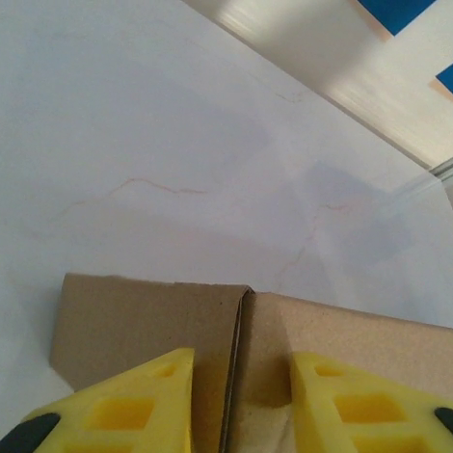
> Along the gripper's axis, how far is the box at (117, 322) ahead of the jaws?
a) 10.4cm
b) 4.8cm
b
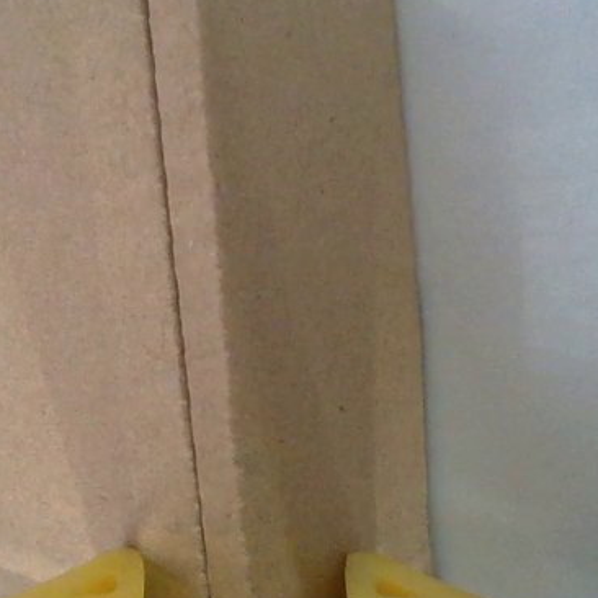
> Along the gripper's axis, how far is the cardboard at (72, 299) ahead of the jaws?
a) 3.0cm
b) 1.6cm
b
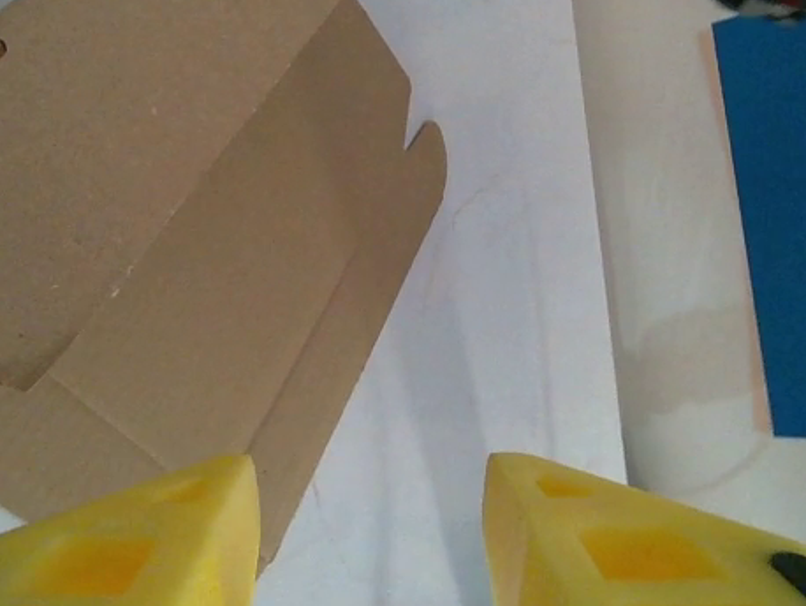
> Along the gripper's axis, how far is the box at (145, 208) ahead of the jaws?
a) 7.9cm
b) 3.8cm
a
